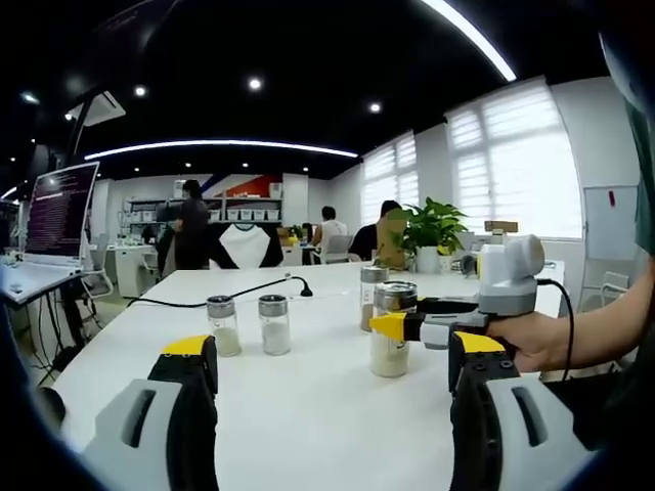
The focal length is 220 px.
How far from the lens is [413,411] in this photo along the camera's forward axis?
0.528ft

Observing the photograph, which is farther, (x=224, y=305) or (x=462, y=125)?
(x=462, y=125)

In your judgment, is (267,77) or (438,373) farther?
(267,77)

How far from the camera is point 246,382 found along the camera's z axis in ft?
0.693

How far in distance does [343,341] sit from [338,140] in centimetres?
435.4

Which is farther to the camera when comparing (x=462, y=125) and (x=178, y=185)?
(x=178, y=185)

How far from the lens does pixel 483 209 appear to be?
6.745ft

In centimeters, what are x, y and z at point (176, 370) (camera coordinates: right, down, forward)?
(-6.9, 5.6, 6.1)

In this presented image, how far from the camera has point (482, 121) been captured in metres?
1.846

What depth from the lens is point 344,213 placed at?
524.9 centimetres

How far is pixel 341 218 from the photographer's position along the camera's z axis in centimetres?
541.4

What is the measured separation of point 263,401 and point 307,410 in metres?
0.051

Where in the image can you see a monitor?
[59,210]

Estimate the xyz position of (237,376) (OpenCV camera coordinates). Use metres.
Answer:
(-0.126, 0.175, 0.219)

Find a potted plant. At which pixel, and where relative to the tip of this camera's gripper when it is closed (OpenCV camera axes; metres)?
[435,230], offset (0.444, -0.102, 0.748)

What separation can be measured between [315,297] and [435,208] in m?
0.693

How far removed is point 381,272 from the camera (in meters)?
0.382

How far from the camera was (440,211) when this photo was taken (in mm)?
914

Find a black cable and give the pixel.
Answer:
(246,294)

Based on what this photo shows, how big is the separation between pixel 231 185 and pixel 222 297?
5.422m
